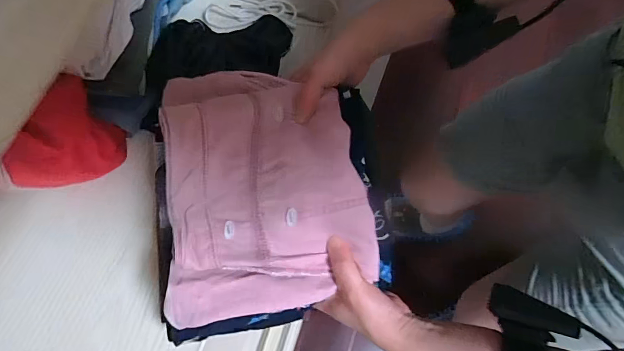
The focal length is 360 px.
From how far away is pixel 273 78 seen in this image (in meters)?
0.428

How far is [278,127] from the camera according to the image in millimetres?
402

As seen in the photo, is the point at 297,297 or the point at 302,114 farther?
the point at 302,114

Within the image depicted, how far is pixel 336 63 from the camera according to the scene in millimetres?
412

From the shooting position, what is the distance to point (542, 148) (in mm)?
533

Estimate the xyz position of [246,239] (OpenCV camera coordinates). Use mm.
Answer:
(-64, 63, 356)

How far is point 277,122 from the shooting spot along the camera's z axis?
1.332ft

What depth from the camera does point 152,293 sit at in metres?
0.461

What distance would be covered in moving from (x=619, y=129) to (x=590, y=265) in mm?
169

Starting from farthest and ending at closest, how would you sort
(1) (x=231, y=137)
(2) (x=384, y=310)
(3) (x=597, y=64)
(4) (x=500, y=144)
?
(4) (x=500, y=144), (3) (x=597, y=64), (1) (x=231, y=137), (2) (x=384, y=310)

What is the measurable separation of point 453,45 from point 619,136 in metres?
0.249

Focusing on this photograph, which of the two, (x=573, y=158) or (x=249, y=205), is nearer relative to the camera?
(x=249, y=205)

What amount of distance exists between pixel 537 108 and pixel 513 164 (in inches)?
3.46

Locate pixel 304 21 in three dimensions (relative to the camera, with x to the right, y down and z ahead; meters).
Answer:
(-0.013, -0.258, 0.606)

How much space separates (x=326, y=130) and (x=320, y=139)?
1.5 centimetres

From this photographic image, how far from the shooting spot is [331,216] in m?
0.354

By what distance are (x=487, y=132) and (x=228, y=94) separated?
0.406 meters

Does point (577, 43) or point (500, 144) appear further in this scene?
point (500, 144)

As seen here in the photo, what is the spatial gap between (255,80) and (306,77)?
0.059 meters

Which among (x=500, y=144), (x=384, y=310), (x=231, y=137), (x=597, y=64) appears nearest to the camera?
(x=384, y=310)

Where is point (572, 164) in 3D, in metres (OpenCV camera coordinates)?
(0.367, -0.015, 0.510)

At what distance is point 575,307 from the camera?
17.69 inches

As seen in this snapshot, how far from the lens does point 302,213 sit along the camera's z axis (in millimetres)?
352
